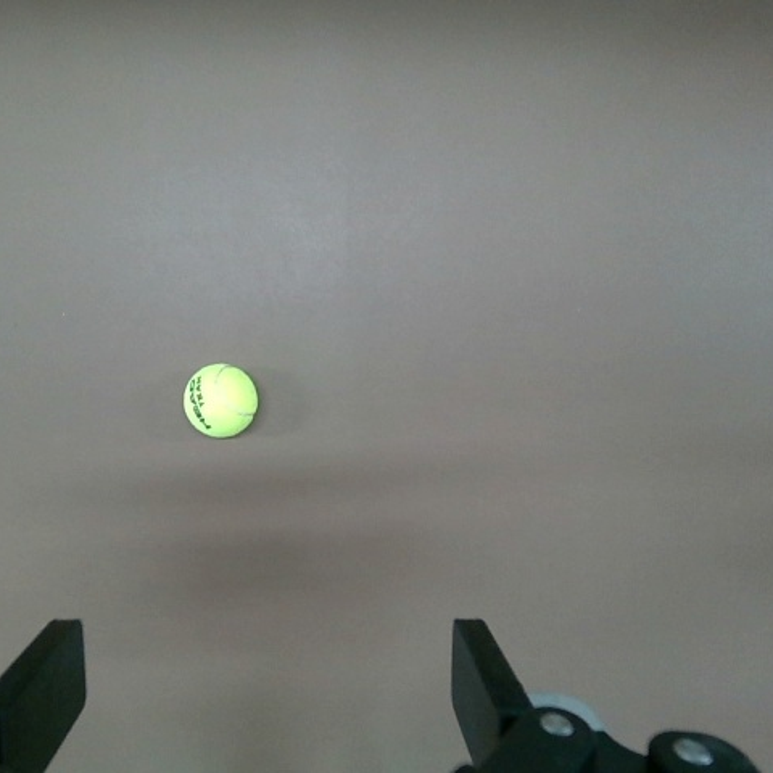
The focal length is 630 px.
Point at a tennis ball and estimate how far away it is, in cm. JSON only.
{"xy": [219, 398], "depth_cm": 54.5}
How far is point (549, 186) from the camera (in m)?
0.591
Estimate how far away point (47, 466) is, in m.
0.603
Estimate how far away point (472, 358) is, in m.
0.605
